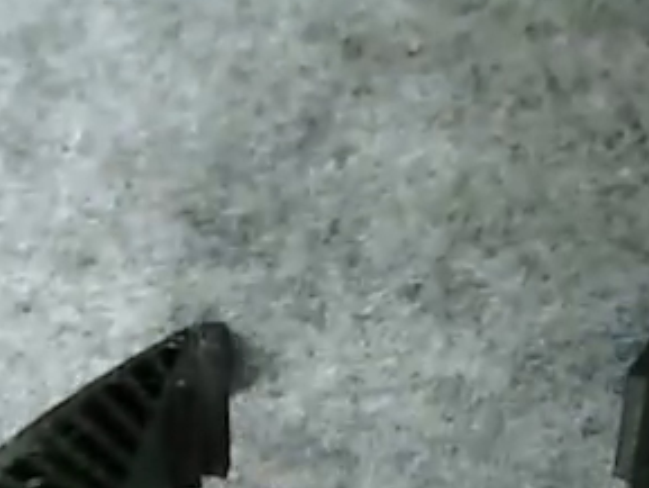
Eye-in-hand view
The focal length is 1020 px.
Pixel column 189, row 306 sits 0.12 m from the camera.
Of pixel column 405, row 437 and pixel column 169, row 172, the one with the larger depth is pixel column 405, row 437.
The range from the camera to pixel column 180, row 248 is 0.11 m.
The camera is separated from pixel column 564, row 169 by 0.11 m.
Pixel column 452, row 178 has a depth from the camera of 0.11 m.
